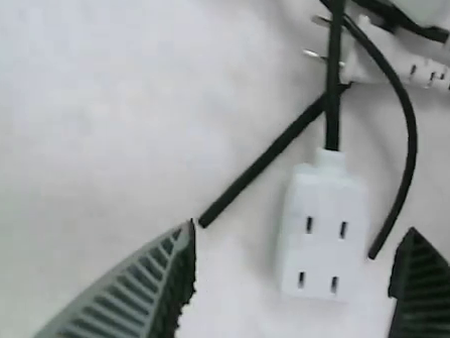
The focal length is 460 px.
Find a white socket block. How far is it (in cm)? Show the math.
Position in the image: (320, 214)
Edge pixels: (316, 298), (332, 151)
Size in pixels = √((332 - 316)² + (298 - 151)²) = 148 px
Physical size ≈ 5.5 cm
Distance = focal length · physical size / size in pixels = 460 · 5.5 / 148 = 17.1 cm
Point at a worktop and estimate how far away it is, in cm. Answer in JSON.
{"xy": [22, 63], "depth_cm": 17.0}
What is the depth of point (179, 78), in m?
0.166
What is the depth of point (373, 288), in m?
0.175
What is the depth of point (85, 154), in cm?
17.5
